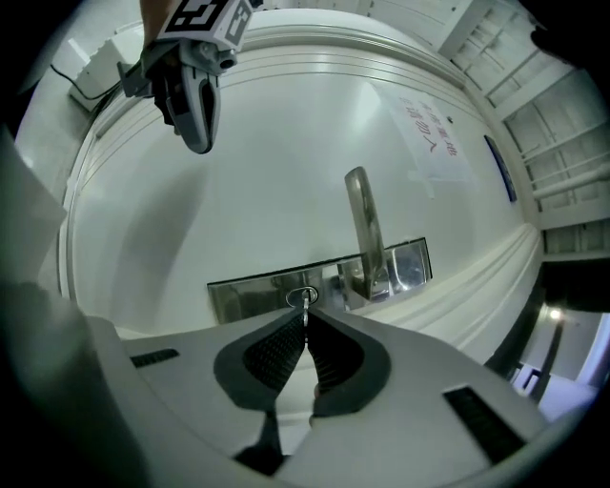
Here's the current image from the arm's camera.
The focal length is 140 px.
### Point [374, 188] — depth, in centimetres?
Around 20.4 centimetres.

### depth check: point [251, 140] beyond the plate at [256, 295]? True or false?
True.

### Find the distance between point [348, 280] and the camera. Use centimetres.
Around 17.9 centimetres.

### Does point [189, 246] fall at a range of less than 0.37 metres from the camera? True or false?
True.

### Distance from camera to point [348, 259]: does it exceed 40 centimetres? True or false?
False.

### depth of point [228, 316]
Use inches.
Around 6.9 inches.

